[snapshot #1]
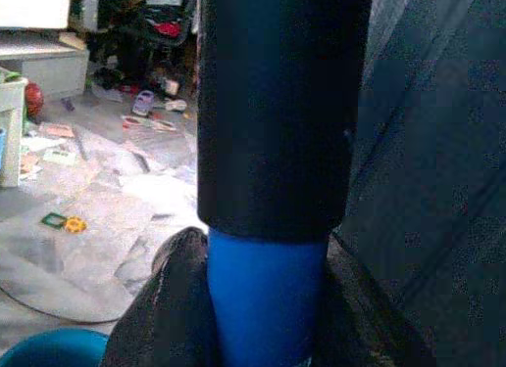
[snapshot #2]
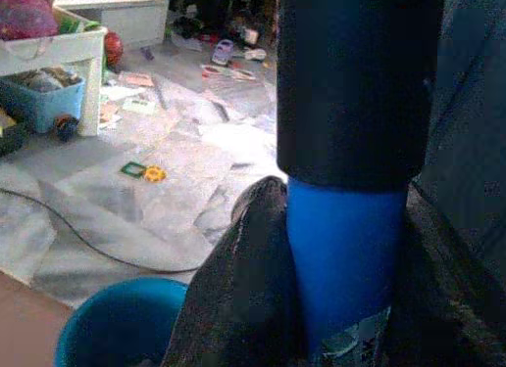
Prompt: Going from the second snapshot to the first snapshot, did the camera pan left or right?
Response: Right

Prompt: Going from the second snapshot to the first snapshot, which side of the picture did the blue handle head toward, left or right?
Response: Left

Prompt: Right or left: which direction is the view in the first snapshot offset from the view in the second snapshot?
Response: Right

